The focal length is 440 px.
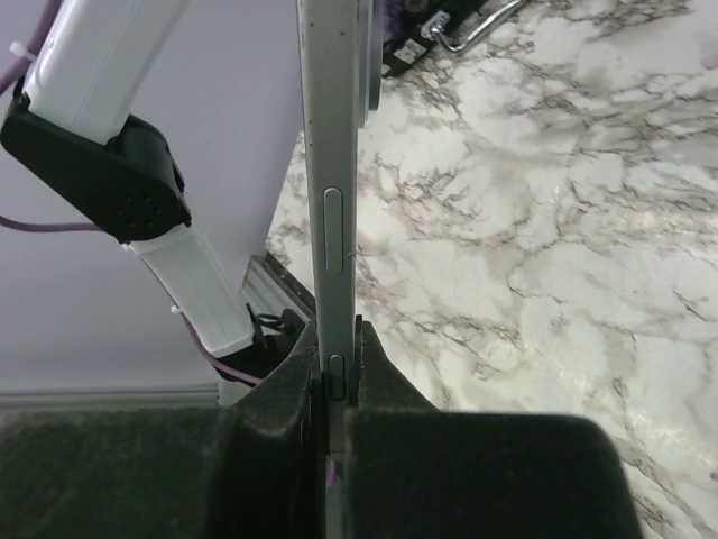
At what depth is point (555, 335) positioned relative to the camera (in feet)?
1.13

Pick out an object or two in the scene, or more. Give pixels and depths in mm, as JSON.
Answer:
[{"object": "phone", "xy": [333, 168], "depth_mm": 76}]

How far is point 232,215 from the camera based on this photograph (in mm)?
795

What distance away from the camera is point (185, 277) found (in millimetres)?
423

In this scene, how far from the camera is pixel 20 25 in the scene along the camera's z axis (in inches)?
21.79

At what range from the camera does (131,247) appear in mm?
376

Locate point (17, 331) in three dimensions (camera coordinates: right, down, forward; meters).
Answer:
(-0.547, 0.095, 0.690)

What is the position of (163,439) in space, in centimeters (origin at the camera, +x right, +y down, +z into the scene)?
(-1.5, 1.3, 3.3)

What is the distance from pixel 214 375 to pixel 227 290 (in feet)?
1.68

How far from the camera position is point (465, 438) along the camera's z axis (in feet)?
0.11

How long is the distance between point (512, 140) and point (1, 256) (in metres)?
0.71

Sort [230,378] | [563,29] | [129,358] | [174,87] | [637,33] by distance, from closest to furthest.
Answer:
[637,33] → [563,29] → [230,378] → [174,87] → [129,358]

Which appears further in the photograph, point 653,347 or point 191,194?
point 191,194

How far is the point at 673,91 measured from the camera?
0.985 ft

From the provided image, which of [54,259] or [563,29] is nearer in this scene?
[563,29]

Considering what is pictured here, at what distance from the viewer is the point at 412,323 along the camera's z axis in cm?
47.5

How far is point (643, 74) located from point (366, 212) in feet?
1.08

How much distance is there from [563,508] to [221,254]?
0.84 meters
